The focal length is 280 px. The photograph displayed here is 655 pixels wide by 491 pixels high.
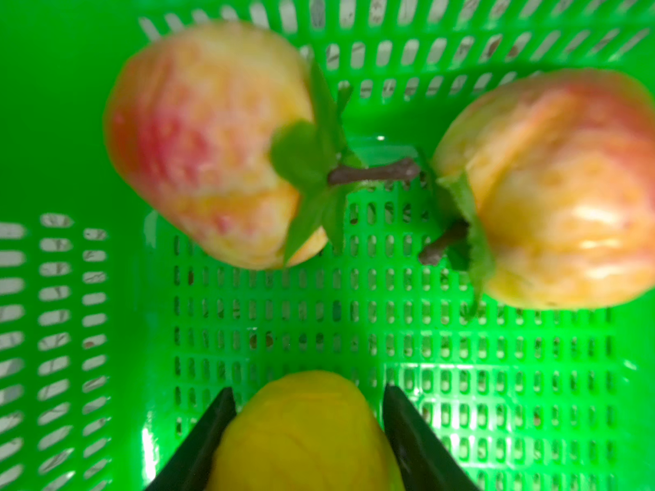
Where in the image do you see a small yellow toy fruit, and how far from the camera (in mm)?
[307, 442], 68 mm

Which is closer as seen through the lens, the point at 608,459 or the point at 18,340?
the point at 18,340

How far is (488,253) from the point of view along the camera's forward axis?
2.63 inches

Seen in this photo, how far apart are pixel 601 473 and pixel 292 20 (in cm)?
17.4

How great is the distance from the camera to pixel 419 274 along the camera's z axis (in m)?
0.107

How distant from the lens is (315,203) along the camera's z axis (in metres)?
0.065

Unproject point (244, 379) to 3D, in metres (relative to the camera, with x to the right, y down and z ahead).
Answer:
(-0.033, 0.050, 0.108)

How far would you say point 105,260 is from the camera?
0.319 ft

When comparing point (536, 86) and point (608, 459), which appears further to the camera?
point (608, 459)

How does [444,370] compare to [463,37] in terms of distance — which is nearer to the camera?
[463,37]

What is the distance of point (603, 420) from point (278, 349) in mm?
122

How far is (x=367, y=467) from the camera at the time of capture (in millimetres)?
68

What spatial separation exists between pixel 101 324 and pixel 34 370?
0.069ft

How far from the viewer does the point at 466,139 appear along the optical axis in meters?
0.070

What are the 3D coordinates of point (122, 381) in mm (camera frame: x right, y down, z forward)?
(-80, 50, 102)

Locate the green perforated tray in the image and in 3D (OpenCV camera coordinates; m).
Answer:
[469,361], at (0.053, 0.041, 0.107)

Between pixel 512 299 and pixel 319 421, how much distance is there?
5.8cm

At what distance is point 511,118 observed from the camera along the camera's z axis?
0.208 feet

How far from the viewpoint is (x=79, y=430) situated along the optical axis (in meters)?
0.088
